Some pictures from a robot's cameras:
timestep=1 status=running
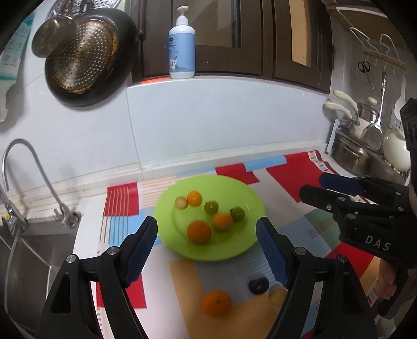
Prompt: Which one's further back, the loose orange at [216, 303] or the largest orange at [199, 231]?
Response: largest orange

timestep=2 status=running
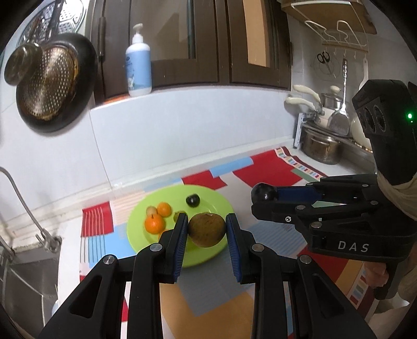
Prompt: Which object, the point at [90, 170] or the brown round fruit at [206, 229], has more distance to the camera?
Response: point at [90, 170]

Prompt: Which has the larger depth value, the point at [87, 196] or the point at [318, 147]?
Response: point at [318, 147]

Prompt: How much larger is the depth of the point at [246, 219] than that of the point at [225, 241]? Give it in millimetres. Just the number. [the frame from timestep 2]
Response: 64

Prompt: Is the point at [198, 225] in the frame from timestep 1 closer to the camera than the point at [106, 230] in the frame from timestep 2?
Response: yep

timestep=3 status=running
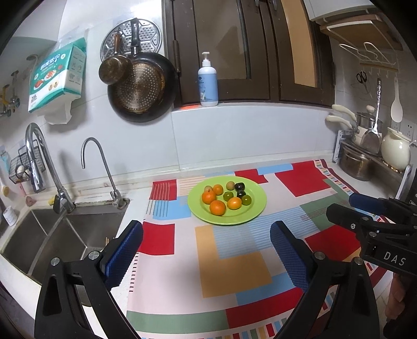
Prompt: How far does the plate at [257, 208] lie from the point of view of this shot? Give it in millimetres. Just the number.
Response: 386

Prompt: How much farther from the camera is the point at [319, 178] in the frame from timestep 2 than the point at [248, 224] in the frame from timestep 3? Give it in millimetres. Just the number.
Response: 67

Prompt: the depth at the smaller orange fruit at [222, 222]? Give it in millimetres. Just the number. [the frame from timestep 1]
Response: 269

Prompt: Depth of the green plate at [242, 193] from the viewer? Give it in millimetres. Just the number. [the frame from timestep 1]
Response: 348

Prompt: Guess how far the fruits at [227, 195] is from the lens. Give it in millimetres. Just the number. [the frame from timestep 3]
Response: 433

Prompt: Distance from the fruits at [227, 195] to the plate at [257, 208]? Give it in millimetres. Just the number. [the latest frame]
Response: 89

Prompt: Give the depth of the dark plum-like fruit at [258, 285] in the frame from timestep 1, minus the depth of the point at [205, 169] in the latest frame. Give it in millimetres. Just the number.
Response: -377

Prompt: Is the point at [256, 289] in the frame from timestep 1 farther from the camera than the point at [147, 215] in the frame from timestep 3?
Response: nope

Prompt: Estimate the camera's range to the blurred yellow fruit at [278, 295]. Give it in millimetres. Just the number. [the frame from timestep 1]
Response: 162

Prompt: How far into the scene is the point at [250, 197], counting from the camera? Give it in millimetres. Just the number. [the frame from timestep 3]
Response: 415

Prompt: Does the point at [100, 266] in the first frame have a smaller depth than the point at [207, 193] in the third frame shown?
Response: yep

